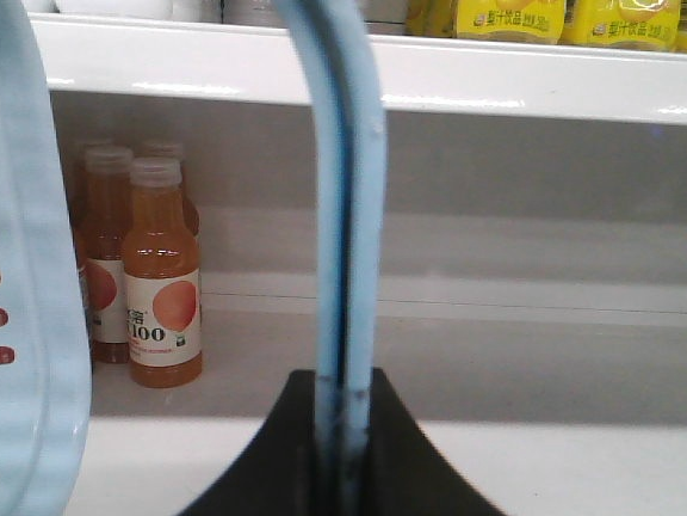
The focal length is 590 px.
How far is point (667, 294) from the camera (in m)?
0.690
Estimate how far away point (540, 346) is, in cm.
60.2
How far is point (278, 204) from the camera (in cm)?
60.7
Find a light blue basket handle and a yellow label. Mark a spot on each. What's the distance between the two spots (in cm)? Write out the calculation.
Light blue basket handle: at (328, 32), depth ≈ 8.0 cm
Yellow label: at (536, 20), depth ≈ 33.9 cm
Gap in the image plane ≈ 15.6 cm
Depth gap = 33.9 - 8.0 = 25.9 cm
Total distance = sqrt(gap in the image plane^2 + depth gap^2) = sqrt(15.6^2 + 25.9^2) = 30.2 cm
